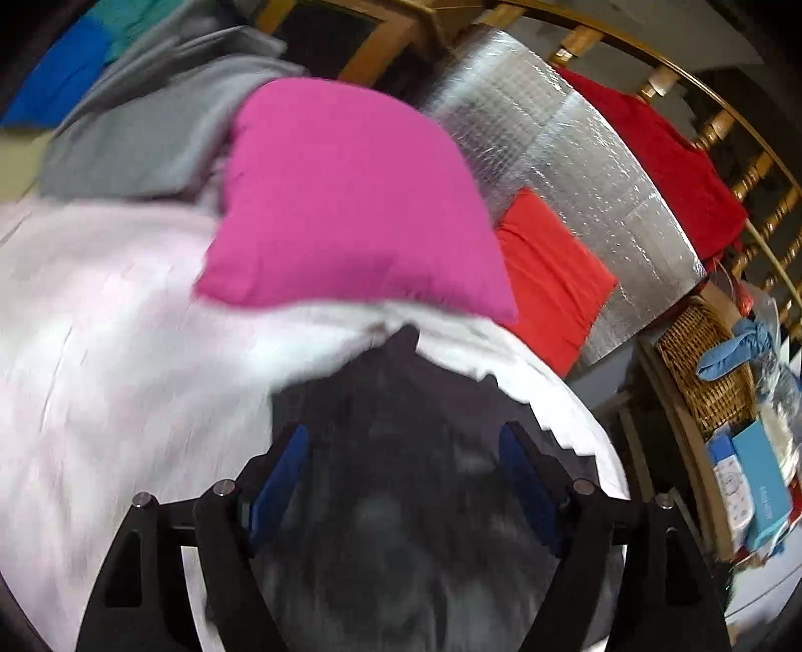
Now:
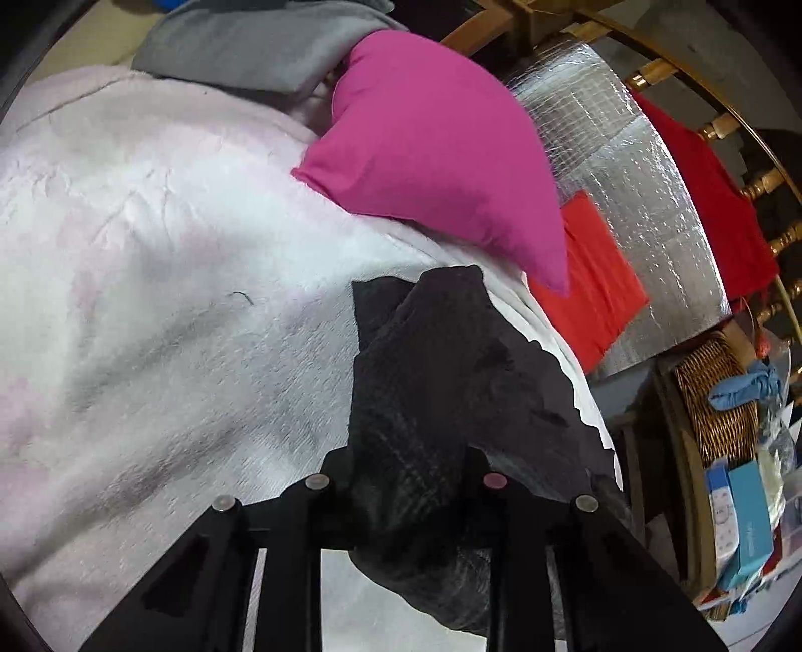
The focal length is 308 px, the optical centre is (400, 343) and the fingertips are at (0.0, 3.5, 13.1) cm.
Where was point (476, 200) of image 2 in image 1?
[387, 262]
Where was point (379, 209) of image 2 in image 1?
[289, 297]
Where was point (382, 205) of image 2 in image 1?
[290, 294]
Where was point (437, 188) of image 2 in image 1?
[339, 265]
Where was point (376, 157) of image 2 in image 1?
[264, 255]
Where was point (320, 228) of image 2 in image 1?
[223, 354]
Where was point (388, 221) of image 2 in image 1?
[304, 303]
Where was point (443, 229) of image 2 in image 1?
[364, 296]
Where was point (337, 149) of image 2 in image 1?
[226, 255]
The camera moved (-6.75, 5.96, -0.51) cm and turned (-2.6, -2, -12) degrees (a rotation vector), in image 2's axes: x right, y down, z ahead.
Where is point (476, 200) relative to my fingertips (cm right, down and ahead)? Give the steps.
Same point in image 1: (387, 262)
Lens distortion: too large to triangulate
Depth by eye ≈ 29.6 cm
Right of the camera ≈ 8.1 cm
Down from the camera ≈ -15.2 cm
From the fingertips = (right, down, depth) - fingertips = (8.1, -15.2, 29.6) - (0.0, 3.5, 13.1) = (8.1, -18.7, 16.5) cm
If I closed now, would that point be between the fingertips? no
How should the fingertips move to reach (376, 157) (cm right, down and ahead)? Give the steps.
Same point in image 1: (264, 255)
Lens distortion: too large to triangulate
Depth by eye ≈ 25.3 cm
Right of the camera ≈ -2.3 cm
Down from the camera ≈ -17.7 cm
From the fingertips = (right, down, depth) - fingertips = (-2.3, -17.7, 25.3) - (0.0, 3.5, 13.1) = (-2.3, -21.2, 12.2) cm
If I closed now, would that point be between the fingertips? no
